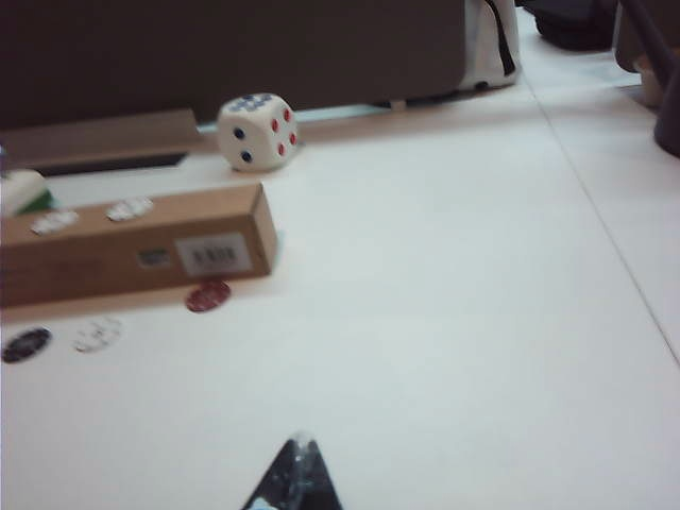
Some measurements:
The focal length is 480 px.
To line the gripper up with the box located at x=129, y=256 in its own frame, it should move 0.190 metres to the left and 0.145 metres down.
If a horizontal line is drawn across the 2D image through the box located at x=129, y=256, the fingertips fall below it.
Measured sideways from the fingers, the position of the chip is 0.119 metres to the left.
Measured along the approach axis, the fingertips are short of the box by 0.299 metres.
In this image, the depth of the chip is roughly 0.425 metres.
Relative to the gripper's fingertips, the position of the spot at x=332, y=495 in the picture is lower.
